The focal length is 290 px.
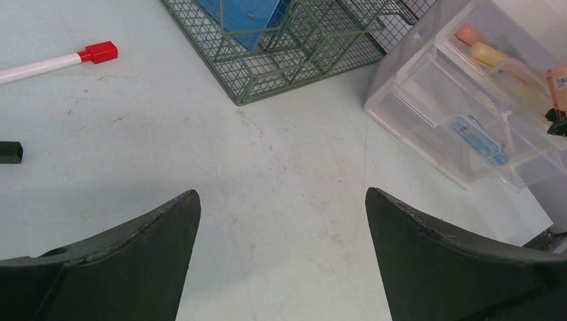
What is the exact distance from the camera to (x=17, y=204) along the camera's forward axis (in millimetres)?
190

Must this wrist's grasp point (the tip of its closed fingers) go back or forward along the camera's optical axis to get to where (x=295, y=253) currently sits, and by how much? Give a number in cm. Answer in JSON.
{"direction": "forward", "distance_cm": 12.0}

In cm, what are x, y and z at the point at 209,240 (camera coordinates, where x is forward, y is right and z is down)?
(23.8, -6.3, 6.6)

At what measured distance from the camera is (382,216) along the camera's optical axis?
0.124 metres

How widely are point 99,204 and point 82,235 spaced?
2.4cm

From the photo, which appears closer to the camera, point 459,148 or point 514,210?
point 459,148

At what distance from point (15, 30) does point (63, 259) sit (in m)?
0.296

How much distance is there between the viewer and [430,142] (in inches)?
17.05

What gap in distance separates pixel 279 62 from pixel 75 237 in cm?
31.0

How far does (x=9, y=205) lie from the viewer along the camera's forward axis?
18.8 centimetres

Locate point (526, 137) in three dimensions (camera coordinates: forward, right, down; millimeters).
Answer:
(370, 315, -31)

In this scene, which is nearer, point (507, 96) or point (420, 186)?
point (507, 96)

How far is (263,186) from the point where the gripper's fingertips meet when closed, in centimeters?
14.2

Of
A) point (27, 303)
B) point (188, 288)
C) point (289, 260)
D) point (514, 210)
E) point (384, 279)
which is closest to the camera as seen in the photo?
point (27, 303)

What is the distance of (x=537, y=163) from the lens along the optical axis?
0.374 metres

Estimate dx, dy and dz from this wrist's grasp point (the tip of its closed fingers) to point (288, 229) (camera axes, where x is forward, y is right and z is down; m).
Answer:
(0.130, 0.005, 0.048)

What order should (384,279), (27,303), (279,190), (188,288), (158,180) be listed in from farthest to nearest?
(279,190) → (158,180) → (188,288) → (384,279) → (27,303)

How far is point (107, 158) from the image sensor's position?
0.762 feet

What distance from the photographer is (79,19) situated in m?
0.284

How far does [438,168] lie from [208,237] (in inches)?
15.12

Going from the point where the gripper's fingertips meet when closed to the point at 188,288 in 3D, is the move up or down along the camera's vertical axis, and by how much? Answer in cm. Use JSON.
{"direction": "down", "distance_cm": 7.7}

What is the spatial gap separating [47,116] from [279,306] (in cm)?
24.2

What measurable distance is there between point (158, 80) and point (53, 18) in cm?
10.8

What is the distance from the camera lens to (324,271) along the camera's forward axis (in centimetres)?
27.4

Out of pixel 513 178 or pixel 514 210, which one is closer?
pixel 513 178

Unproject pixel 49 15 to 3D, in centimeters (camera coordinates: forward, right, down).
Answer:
(27.1, -22.4, -13.9)

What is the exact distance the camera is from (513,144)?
1.248ft
